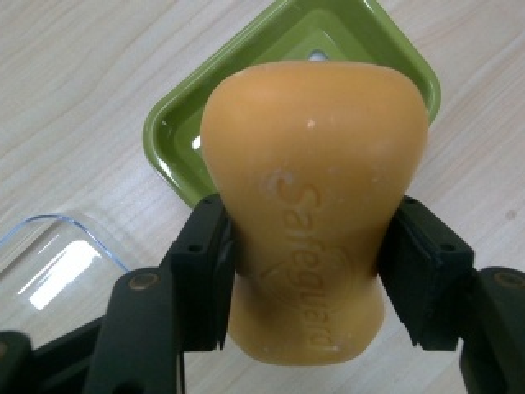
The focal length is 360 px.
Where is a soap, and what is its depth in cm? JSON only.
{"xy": [314, 207], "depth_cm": 7.5}
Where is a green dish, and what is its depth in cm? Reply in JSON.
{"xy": [173, 138], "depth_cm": 17.7}
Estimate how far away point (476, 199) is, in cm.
21.3
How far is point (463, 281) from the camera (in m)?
0.072
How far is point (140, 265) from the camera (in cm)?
19.4
